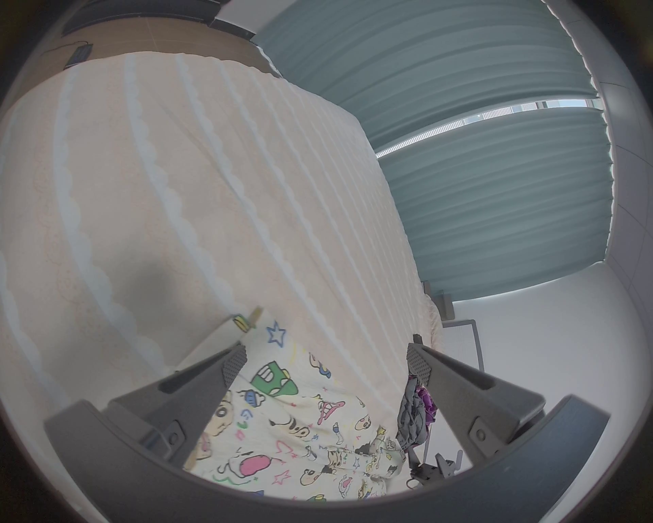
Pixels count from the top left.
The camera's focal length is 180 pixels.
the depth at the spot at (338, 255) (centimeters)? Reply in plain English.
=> In this image, the depth of the spot at (338, 255) is roughly 31.9 centimeters.
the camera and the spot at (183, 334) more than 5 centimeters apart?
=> yep
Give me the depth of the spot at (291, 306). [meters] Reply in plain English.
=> Seen from the camera, the spot at (291, 306) lies at a depth of 0.201 meters.
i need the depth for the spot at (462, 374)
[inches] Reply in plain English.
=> From the lens, the spot at (462, 374) is about 1.9 inches away.
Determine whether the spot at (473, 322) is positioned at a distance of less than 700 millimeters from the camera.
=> nope
